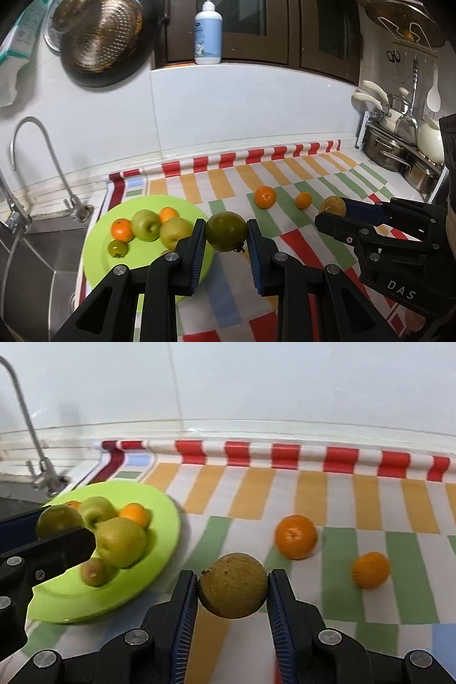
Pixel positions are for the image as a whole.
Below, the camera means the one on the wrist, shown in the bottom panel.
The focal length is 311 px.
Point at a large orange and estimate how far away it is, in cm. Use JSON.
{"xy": [295, 536], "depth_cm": 27.5}
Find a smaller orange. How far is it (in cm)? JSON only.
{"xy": [370, 570], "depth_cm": 24.1}
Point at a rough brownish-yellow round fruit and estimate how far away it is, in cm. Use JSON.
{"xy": [234, 585], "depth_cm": 10.9}
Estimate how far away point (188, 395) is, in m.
0.421
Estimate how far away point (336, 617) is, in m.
0.234
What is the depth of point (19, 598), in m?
0.094
